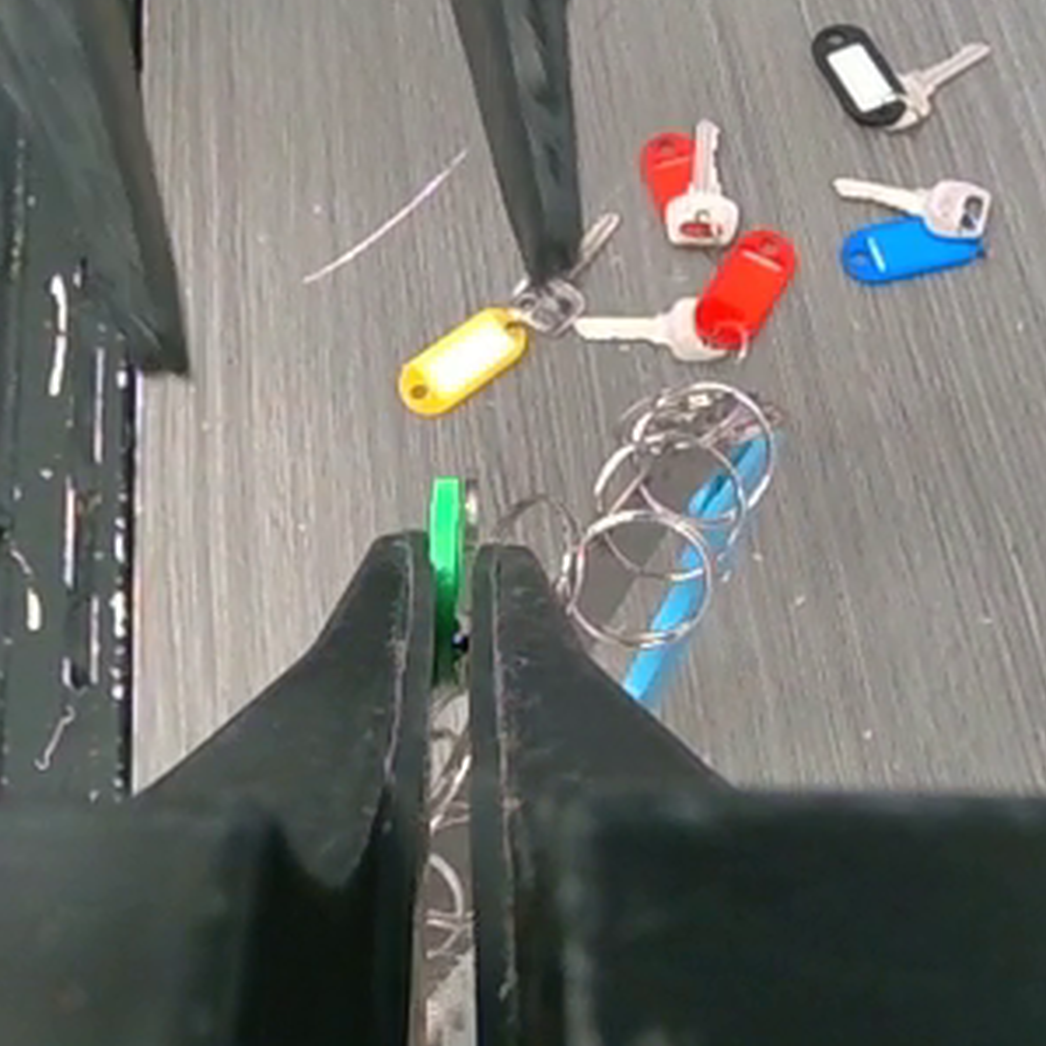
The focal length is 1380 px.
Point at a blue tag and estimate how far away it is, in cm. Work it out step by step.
Position in the image: (900, 250)
Opposite edges: (843, 259), (971, 238)
Apparent size = √((971 − 843)² + (259 − 238)²) = 130 px
Physical size ≈ 4.3 cm
Depth = focal length × physical size ÷ apparent size = 1380 × 4.3 ÷ 130 = 45.6 cm
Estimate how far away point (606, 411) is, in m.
0.462
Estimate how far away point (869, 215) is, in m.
0.480
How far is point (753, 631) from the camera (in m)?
0.425
